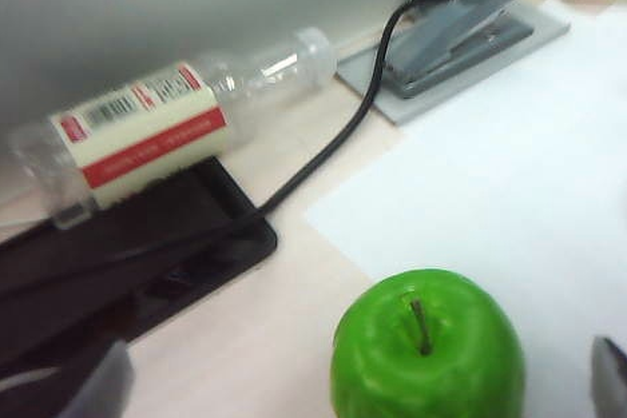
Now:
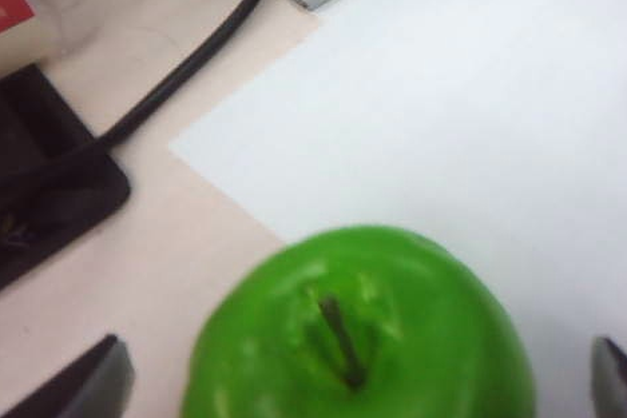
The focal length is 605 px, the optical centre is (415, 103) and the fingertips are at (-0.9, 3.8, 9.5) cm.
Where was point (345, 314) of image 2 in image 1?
[423, 310]
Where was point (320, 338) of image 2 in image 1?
[408, 323]
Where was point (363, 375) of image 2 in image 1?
[428, 348]
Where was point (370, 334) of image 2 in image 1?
[435, 324]
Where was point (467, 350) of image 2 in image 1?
[486, 336]
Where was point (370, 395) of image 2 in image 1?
[433, 353]
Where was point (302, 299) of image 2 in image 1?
[399, 303]
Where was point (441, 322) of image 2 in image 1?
[474, 321]
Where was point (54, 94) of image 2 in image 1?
[227, 175]
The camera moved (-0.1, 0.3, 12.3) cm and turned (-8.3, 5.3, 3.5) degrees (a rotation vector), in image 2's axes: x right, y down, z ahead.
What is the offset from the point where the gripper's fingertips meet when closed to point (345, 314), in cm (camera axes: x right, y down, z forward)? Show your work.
Same point in image 1: (423, 310)
Lens distortion: small
Corrected for the turn = (423, 310) rotated by (8.3, -5.3, -3.5) degrees = (377, 217)
Shift in y = 217 - 314 = -97 px
Pixels from centre = 217 - 103 = 114 px
Depth = (focal length * move down - pixels from centre * move ahead) / shift = (605 * 0.3 - 114 * 12.3) / (-97) = (181.5 - 1402.2) / (-97) = -1220.7 / (-97) = 12.6 cm
Right of the camera = (x - centre x) * depth / focal length = (345 - 415) * 12.6 / 605 = -1.5 cm
Down from the camera = (y - centre y) * depth / focal length = (314 - 103) * 12.6 / 605 = 4.4 cm
From the fingertips = (right, down, depth) - fingertips = (-1.5, 4.4, 12.6) - (-0.9, 3.8, 9.5) = (-0.6, 0.6, 3.1) cm
Would the fingertips close on that exact spot? no
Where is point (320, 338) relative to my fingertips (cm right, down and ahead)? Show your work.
Same point in image 1: (408, 323)
Lens distortion: small
Corrected for the turn = (408, 323) rotated by (8.3, -5.3, -3.5) degrees = (364, 231)
Shift in y = 231 - 338 = -107 px
Pixels from centre = 231 - 103 = 128 px
Depth = (focal length * move down - pixels from centre * move ahead) / shift = (605 * 0.3 - 128 * 12.3) / (-107) = (181.5 - 1574.4) / (-107) = -1392.9 / (-107) = 13.0 cm
Right of the camera = (x - centre x) * depth / focal length = (320 - 415) * 13.0 / 605 = -2.0 cm
Down from the camera = (y - centre y) * depth / focal length = (338 - 103) * 13.0 / 605 = 5.0 cm
From the fingertips = (right, down, depth) - fingertips = (-2.0, 5.0, 13.0) - (-0.9, 3.8, 9.5) = (-1.1, 1.2, 3.5) cm
Would the fingertips close on that exact spot? no
